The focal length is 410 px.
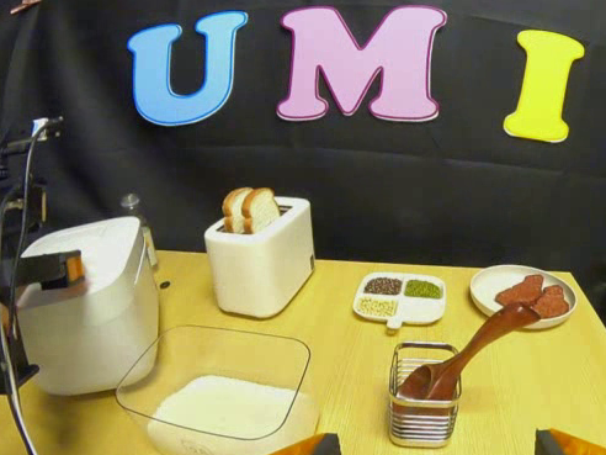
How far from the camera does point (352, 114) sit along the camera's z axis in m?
0.83

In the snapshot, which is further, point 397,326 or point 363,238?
point 363,238

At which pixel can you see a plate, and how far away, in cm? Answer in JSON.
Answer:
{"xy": [487, 289], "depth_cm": 66.2}

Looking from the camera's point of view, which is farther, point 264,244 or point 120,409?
point 264,244

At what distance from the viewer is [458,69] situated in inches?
28.88

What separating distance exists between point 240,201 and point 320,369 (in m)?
0.33

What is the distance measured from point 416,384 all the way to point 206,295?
19.75 inches

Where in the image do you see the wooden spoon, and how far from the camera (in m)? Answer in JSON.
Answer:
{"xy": [472, 353], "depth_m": 0.341}

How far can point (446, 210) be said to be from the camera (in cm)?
84.8

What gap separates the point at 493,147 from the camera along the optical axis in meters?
0.77

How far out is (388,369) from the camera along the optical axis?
513 millimetres

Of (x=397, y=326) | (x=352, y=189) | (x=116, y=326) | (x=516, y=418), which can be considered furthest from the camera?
(x=352, y=189)

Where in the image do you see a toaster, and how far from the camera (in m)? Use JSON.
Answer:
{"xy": [260, 249], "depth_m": 0.626}

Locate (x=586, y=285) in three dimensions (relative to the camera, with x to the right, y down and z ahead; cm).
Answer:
(73.0, 16.4, 82.0)

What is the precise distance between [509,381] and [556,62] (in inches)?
29.68

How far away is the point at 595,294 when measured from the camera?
82.1 cm

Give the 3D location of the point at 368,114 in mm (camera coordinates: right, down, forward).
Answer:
(129, -280, 819)

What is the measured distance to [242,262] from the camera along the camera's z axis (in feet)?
2.08

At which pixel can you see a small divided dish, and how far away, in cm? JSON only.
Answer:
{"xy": [398, 297], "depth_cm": 66.6}

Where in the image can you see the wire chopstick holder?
(424,412)

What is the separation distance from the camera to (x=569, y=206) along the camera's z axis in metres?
0.77

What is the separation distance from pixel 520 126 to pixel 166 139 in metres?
0.85
